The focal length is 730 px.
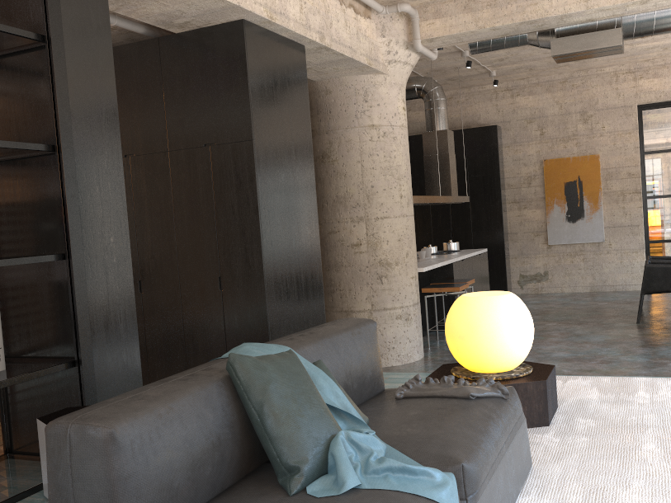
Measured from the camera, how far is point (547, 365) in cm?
395

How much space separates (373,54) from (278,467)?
228 inches

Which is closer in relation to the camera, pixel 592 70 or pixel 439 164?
pixel 439 164

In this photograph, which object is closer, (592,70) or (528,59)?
(528,59)

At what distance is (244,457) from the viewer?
2.09m

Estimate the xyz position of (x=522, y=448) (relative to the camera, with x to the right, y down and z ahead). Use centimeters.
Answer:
(74, 78, 291)

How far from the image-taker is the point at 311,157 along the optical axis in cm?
605

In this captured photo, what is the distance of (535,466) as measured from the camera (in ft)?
10.1

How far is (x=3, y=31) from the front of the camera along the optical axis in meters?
3.20

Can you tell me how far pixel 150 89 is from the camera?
5.49 m

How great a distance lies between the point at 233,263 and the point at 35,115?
6.69 ft

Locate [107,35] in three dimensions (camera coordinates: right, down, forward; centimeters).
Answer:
(-117, -111, 374)

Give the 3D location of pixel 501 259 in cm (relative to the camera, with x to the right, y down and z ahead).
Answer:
(292, 14, 1296)

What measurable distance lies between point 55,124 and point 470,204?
10388mm

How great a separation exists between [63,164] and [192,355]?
7.95 feet

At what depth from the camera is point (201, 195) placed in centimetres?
537

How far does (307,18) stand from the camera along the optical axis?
5804mm

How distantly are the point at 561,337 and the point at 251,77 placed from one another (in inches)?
205

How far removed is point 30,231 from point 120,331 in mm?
666

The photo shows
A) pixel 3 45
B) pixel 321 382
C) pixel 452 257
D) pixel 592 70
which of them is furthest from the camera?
pixel 592 70

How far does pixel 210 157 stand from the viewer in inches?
209

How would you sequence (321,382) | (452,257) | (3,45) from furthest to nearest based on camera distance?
(452,257), (3,45), (321,382)
